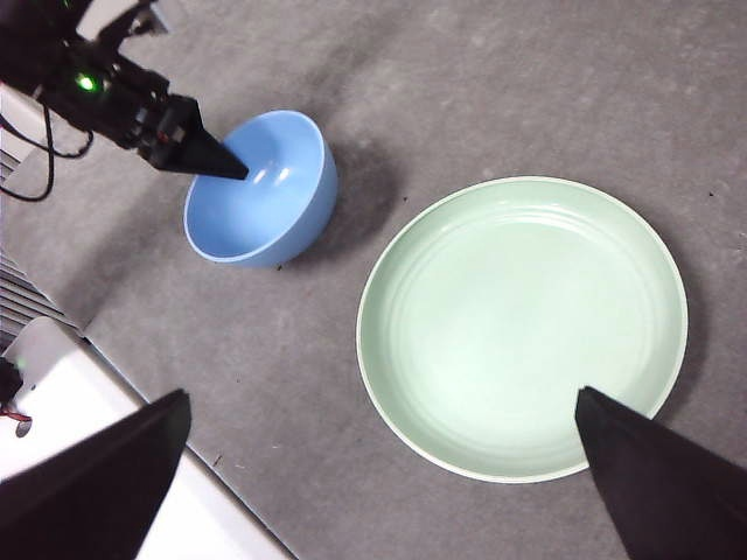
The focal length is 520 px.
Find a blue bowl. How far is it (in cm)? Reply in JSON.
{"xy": [263, 193], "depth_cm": 46.2}
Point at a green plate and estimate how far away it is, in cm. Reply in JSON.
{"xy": [522, 328], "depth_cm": 33.6}
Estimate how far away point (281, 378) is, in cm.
39.4
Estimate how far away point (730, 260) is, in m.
0.313
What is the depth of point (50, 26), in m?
0.335
